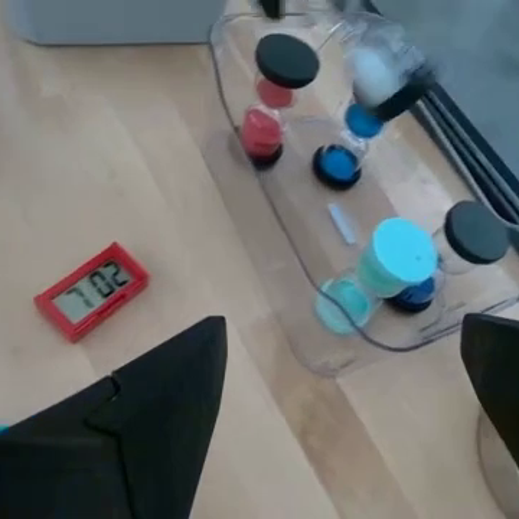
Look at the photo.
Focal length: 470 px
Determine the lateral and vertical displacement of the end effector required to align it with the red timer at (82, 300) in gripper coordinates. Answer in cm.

Move 15.4 centimetres left and 7.4 centimetres down.

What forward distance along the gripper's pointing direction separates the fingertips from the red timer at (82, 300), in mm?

Looks like 172 millimetres.

